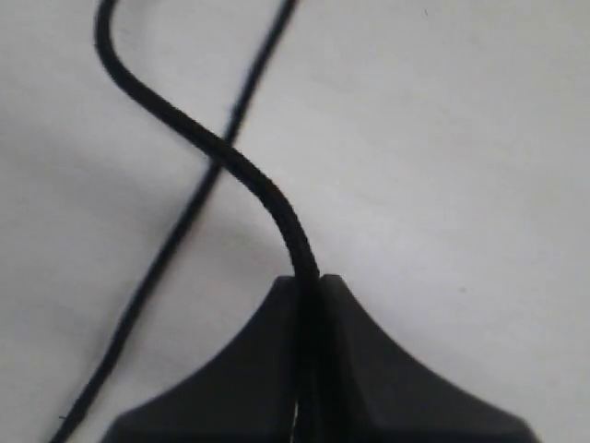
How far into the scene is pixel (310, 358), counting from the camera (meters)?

Depth: 0.113 meters.

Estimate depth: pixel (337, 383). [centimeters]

Roughly 7.4 centimeters.

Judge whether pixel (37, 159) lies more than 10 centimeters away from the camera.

Yes

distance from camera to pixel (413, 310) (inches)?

It's roughly 9.8 inches from the lens.

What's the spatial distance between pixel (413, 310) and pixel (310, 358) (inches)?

My estimate is 5.9 inches.

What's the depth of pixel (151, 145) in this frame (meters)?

About 0.223 meters.

